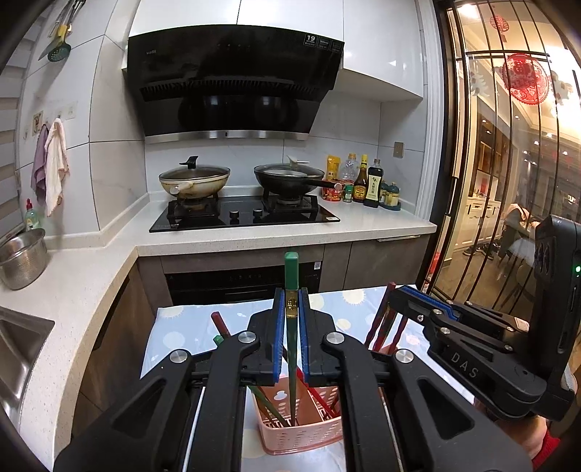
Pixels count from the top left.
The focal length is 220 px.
Query: From where this photo was taken, how far away is point 217,292 in metres?
Result: approx. 0.779 m
Query: From where this photo was taken, how far away is point 396,90 in metres?
Result: approx. 0.905 m
Query: From where this photo was taken, how far away is point 450,201 in metres?
Result: approx. 0.953 m
Query: From where this photo was taken, how far away is point 315,297 in metres?
Result: approx. 0.534 m
Query: From where this photo was taken, how far away is point 248,188 in metres?
Result: approx. 1.225 m
Query: From where this photo was taken, how far away is point 369,166 in metres?
Result: approx. 1.208 m
Query: If I'm looking through this camera, how far away is point 464,217 in metres?
Result: approx. 2.324 m
Query: From point 450,201, how far is point 396,90 in metres?
Result: approx. 0.650 m
